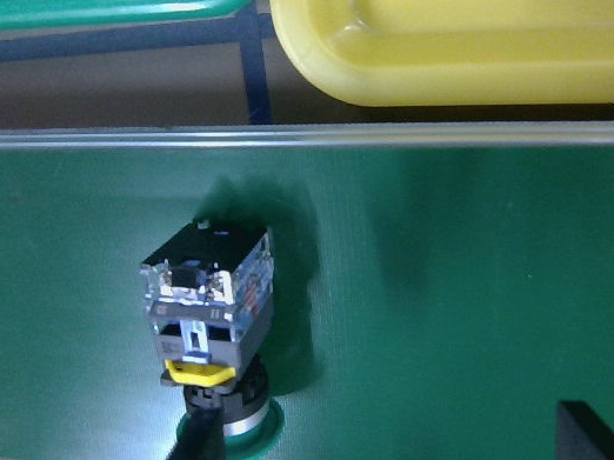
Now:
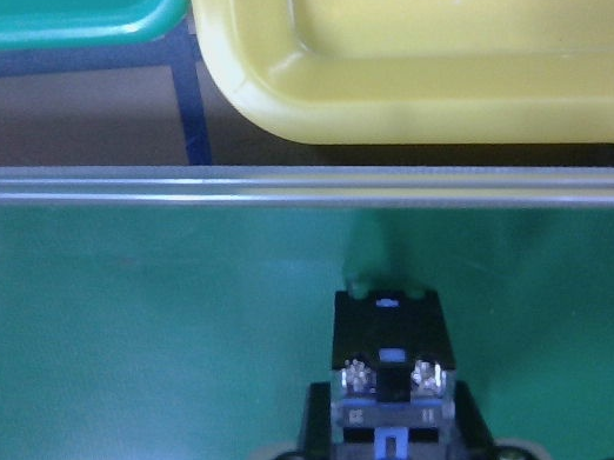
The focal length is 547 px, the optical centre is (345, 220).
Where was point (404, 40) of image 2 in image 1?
[452, 16]
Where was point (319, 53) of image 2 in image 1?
[375, 28]
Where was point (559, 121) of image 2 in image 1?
[595, 83]
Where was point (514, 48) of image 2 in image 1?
[554, 22]
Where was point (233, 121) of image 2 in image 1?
[294, 93]
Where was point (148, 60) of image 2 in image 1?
[220, 38]
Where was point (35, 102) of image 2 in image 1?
[117, 77]
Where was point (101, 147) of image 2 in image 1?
[174, 118]
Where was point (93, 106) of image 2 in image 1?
[168, 80]
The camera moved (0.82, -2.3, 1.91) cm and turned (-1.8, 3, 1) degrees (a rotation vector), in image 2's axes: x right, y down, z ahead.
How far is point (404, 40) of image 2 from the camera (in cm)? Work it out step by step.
Same point in image 1: (452, 16)
Lens distortion: small
Corrected for the turn = (452, 16) rotated by (1.8, -3, -1) degrees = (420, -4)
Parallax in y = -4 - 40 = -44 px
Pixels from centre = -4 - 220 = -224 px
Depth = (focal length * move down - pixels from centre * move ahead) / parallax = (547 * (-2.3) - (-224) * 1.91) / (-44) = (-1258.1 - (-427.84)) / (-44) = -830.26 / (-44) = 18.9 cm
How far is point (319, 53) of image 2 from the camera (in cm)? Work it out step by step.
Same point in image 1: (375, 28)
Lens distortion: small
Corrected for the turn = (375, 28) rotated by (1.8, -3, -1) degrees = (343, 8)
Parallax in y = 8 - 53 = -45 px
Pixels from centre = 8 - 220 = -212 px
Depth = (focal length * move down - pixels from centre * move ahead) / parallax = (547 * (-2.3) - (-212) * 1.91) / (-45) = (-1258.1 - (-404.92)) / (-45) = -853.18 / (-45) = 19.0 cm
